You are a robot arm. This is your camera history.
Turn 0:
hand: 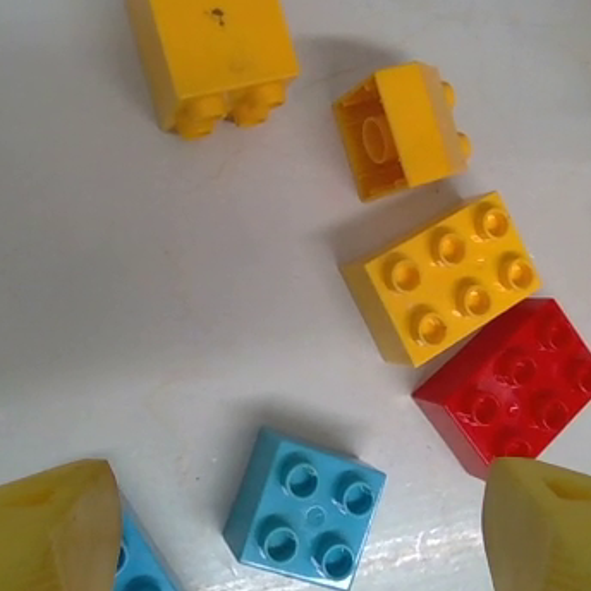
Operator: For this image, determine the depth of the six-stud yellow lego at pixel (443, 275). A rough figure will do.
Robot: It's 7 inches away.
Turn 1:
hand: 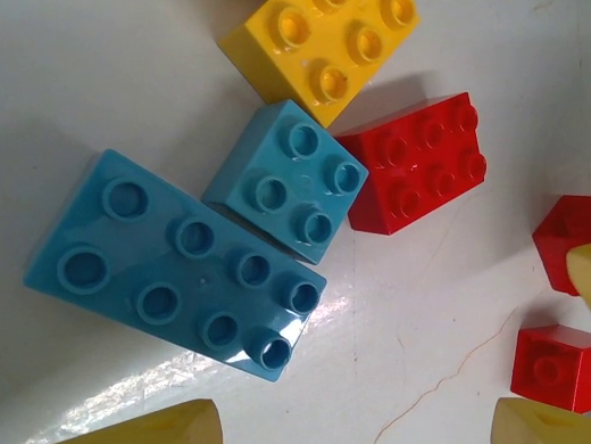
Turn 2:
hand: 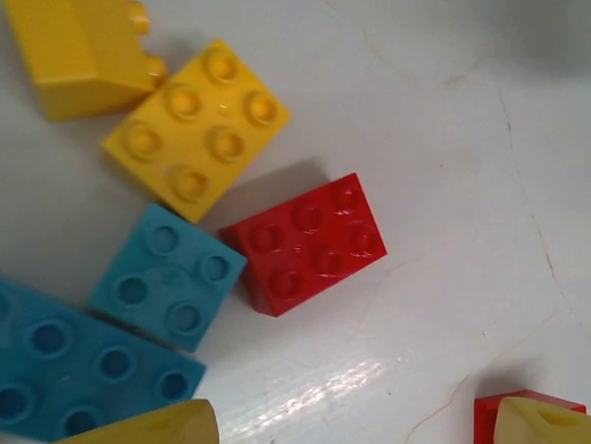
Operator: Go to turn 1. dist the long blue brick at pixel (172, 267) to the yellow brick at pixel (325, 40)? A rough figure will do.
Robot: About 3 inches.
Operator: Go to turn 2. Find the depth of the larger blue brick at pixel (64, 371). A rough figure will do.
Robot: That's 4 inches.
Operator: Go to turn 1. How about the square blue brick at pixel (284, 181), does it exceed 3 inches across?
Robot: Nope
